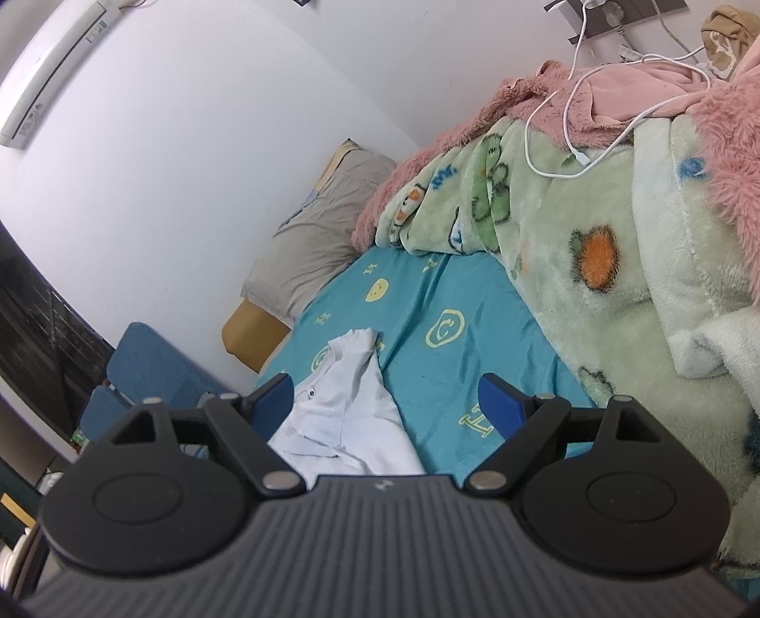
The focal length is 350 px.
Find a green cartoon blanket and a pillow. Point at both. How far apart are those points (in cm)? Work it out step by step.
Green cartoon blanket: pixel (563, 239), depth ≈ 28.8 cm
Pillow: pixel (309, 249), depth ≈ 113.4 cm
Offset across the image ≈ 42.1 cm
Depth offset = 113.4 − 28.8 = 84.6 cm
Straight-line distance = √(offset across the image² + depth offset²) = √(42.1² + 84.6²) = 94.5 cm
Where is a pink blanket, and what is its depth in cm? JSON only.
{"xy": [621, 91], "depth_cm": 25.1}
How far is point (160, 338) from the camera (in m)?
1.283
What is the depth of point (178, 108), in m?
1.090
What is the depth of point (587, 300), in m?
0.264
